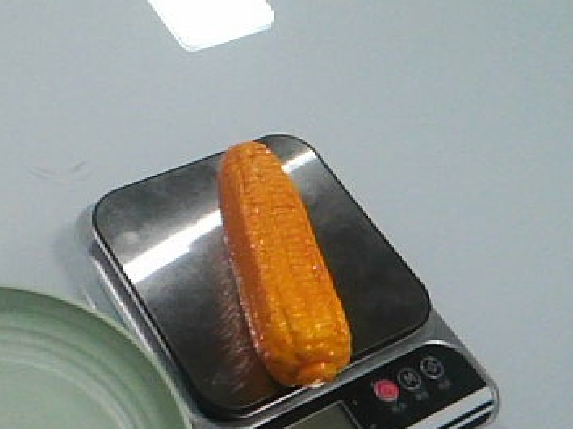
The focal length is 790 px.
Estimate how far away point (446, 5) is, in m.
0.583
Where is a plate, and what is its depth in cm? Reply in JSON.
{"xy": [16, 368], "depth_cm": 38.7}
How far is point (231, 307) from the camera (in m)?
0.383
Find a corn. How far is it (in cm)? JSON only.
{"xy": [286, 286], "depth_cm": 34.4}
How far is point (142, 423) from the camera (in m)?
0.373
